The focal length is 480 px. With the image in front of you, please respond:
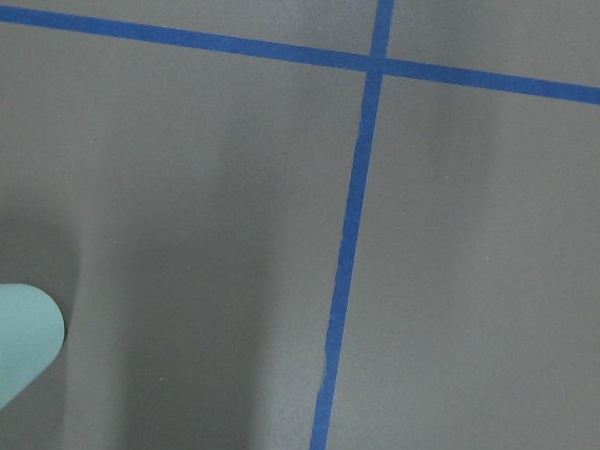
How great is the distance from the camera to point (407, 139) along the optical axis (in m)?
0.301

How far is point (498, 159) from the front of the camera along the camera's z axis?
0.988 feet

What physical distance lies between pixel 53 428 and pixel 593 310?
0.349 m

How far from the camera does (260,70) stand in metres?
0.301

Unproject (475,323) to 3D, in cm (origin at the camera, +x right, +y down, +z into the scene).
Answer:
(11.0, 6.2, 30.5)

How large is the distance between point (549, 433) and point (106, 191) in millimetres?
317

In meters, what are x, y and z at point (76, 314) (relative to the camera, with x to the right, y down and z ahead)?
(-0.142, 0.057, 0.308)

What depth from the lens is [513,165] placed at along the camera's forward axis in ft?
0.988

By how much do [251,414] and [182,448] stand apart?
0.049 m

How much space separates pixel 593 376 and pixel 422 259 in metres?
0.130

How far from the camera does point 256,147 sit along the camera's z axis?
0.303 metres

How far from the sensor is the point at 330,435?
0.309 meters

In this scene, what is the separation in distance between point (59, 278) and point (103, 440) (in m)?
0.107

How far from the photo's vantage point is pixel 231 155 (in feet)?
0.995

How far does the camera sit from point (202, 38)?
0.987ft

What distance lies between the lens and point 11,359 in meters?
0.237

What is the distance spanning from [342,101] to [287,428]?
209 millimetres

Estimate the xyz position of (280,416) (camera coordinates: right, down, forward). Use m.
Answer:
(-0.013, 0.121, 0.309)
